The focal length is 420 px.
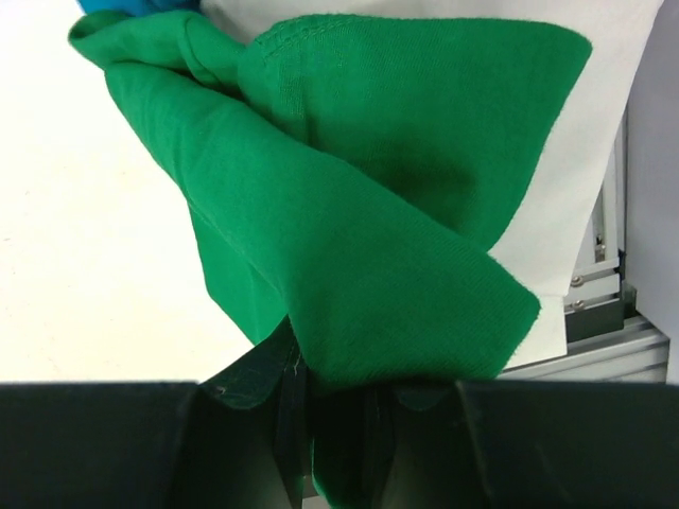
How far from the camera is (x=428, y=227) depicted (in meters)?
0.098

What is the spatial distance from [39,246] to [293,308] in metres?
0.330

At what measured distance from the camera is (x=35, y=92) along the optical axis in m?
0.272

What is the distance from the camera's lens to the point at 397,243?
9.6 cm

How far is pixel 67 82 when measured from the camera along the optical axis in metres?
0.269

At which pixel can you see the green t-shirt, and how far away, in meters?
(371, 191), 0.106 meters

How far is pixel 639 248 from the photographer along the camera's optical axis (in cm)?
36.0

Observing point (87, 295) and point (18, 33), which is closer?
point (18, 33)

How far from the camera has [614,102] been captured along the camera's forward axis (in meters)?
0.257

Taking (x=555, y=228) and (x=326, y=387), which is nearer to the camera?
(x=326, y=387)

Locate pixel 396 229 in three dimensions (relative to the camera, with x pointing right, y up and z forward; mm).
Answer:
(14, 6, 99)

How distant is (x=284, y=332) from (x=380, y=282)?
32 millimetres

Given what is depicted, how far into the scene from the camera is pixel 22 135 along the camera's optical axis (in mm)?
287

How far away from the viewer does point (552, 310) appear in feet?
1.209

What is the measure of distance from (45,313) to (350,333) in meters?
0.389

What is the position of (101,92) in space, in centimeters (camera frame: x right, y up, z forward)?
(-15.6, 10.6, 27.3)

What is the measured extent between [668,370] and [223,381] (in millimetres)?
473

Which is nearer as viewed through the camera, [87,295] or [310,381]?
[310,381]
